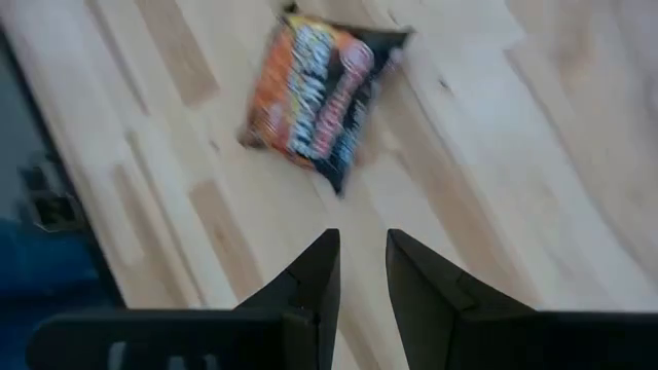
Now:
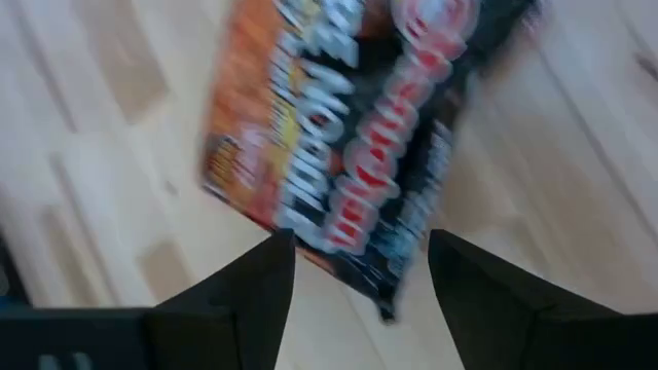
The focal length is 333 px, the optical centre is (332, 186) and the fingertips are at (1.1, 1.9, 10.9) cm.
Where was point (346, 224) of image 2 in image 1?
[321, 144]
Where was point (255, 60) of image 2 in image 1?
[280, 73]
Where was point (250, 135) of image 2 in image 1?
[274, 107]
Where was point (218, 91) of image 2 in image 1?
[259, 88]
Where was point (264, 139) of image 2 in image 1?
[282, 109]
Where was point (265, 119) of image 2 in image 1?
[283, 100]
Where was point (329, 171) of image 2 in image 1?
[313, 121]
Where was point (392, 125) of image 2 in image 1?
[340, 101]
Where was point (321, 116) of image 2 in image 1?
[310, 98]
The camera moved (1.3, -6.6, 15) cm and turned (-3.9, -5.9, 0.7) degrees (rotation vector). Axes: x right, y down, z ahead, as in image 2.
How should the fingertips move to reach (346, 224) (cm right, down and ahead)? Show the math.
Same point in image 1: (321, 144)
Lens distortion: small
With the camera's turn undone = (321, 144) rotated by (3.9, 5.9, -0.7) degrees = (355, 121)
Disparity in y = 121 - 224 = -103 px
Pixels from centre = 121 - 186 = -65 px
Depth = (focal length * move down - pixels from centre * move ahead) / disparity = (333 * (-6.6) - (-65) * 15) / (-103) = (-2197.8 - (-975)) / (-103) = -1222.8 / (-103) = 11.9 cm
Right of the camera = (x - centre x) * depth / focal length = (346 - 332) * 11.9 / 333 = 0.5 cm
Down from the camera = (y - centre y) * depth / focal length = (224 - 186) * 11.9 / 333 = 1.4 cm
Offset = (right, down, depth) - fingertips = (0.5, 1.4, 11.9) - (1.1, 1.9, 10.9) = (-0.6, -0.5, 1.0) cm
Between the fingers? maybe
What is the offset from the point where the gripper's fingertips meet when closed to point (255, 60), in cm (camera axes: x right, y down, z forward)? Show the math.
Same point in image 1: (280, 73)
Lens distortion: small
With the camera's turn undone = (280, 73) rotated by (3.9, 5.9, -0.7) degrees = (312, 49)
Disparity in x = 312 - 255 = 57 px
Pixels from centre = 312 - 332 = -20 px
Depth = (focal length * move right - pixels from centre * move ahead) / disparity = (333 * 1.3 - (-20) * 15) / 57 = (432.9 - (-300)) / 57 = 732.9 / 57 = 12.9 cm
Right of the camera = (x - centre x) * depth / focal length = (255 - 332) * 12.9 / 333 = -3.0 cm
Down from the camera = (y - centre y) * depth / focal length = (60 - 186) * 12.9 / 333 = -4.9 cm
Offset = (right, down, depth) - fingertips = (-3.0, -4.9, 12.9) - (1.1, 1.9, 10.9) = (-4.1, -6.8, 2.0) cm
Between the fingers? no
